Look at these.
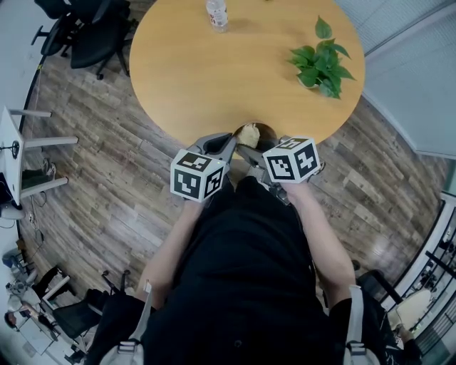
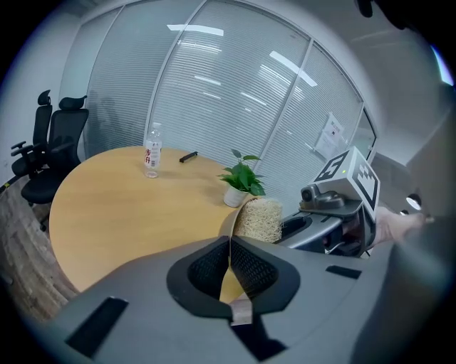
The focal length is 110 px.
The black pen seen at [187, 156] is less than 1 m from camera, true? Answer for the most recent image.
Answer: Yep.
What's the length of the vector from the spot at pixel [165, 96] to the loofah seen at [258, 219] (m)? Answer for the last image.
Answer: 1.14 m.
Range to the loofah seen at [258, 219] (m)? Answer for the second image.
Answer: 0.11 m.
